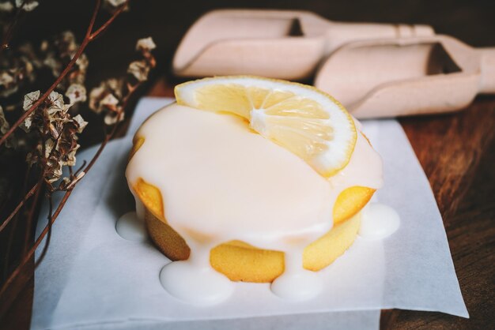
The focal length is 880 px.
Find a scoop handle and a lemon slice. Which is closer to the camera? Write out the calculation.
Scoop handle: pixel (370, 32), depth ≈ 38.1 cm
Lemon slice: pixel (281, 115), depth ≈ 26.4 cm
Compare the depths: 26.4 < 38.1
Answer: lemon slice
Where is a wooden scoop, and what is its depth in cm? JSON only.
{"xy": [270, 43], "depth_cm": 35.1}
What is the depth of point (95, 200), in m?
0.282
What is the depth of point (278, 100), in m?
0.269
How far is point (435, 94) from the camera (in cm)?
33.1
